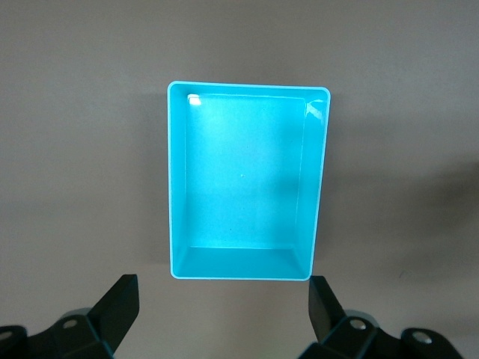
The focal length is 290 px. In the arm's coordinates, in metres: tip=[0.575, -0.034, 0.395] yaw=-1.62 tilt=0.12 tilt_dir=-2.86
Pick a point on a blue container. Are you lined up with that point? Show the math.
Blue container: pixel (247, 143)
Where the gripper would land: (228, 174)
Offset right in the picture ≈ 0.036 m
Offset up in the picture ≈ 0.058 m
Picture right, in the arm's axes = (cos(yaw), sin(yaw)) = (cos(-1.62), sin(-1.62)) = (-0.049, -0.999)
Picture up, in the arm's axes = (-sin(yaw), cos(yaw)) = (0.999, -0.049)
Move = offset right × picture right + offset up × picture up = 0.036 × (-0.049, -0.999) + 0.058 × (0.999, -0.049) = (0.056, -0.039) m
Target = tip + move = (0.575, -0.034) + (0.056, -0.039) = (0.631, -0.073) m
Distance to move = √(0.056² + (-0.039)²) = 0.068 m
Lined up (within 0.02 m)? 0.068 ≥ 0.02, so no
